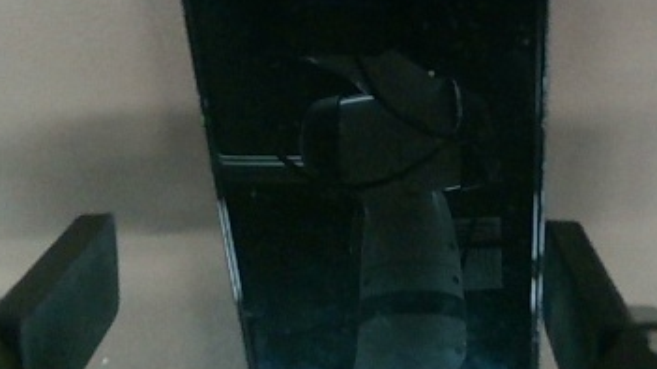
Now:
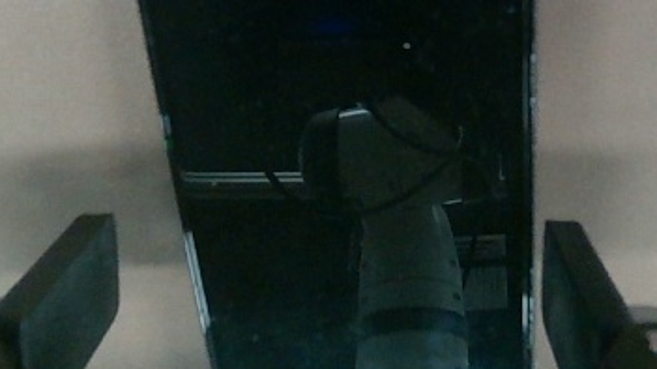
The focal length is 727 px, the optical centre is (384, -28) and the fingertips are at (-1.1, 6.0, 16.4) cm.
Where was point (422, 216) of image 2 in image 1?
[422, 202]
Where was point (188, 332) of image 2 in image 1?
[219, 283]
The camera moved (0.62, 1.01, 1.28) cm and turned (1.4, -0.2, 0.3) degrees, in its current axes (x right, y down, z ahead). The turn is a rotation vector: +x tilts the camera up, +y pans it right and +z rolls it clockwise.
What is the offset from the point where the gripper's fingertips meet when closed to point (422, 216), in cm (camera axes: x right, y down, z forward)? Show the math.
In image 1: (422, 202)
Lens distortion: small
Without the rotation = (422, 202) rotated by (-1.4, 0.2, -0.3) degrees = (426, 222)
Parallax in y = 222 − 216 = 6 px, too small to triangulate
Depth by eye ≈ 14.5 cm
Right of the camera = (x − centre x) × depth ÷ focal length = (422 − 384) × 14.5 ÷ 727 = 0.8 cm
Down from the camera = (y − centre y) × depth ÷ focal length = (216 − (-28)) × 14.5 ÷ 727 = 4.9 cm
Offset = (right, down, depth) − fingertips = (0.8, 4.9, 14.5) − (-1.1, 6.0, 16.4) = (1.9, -1.1, -1.9) cm
Between the fingers? maybe
